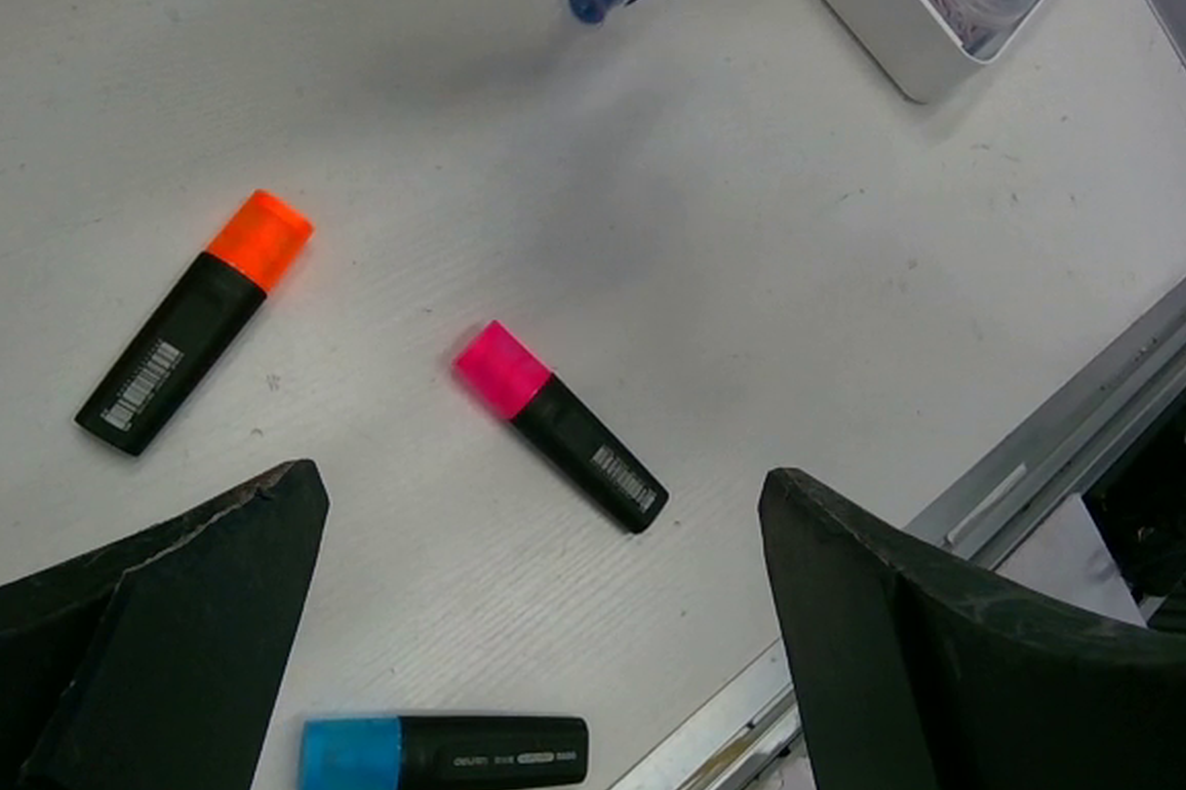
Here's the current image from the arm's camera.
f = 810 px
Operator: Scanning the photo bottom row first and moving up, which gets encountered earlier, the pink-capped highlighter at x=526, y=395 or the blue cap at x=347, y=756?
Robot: the blue cap
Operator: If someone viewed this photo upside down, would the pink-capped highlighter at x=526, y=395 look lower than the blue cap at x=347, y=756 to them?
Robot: yes
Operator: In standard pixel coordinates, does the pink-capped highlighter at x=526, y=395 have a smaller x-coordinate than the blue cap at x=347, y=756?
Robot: no
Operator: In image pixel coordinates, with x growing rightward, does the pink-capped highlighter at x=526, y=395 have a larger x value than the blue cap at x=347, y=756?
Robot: yes
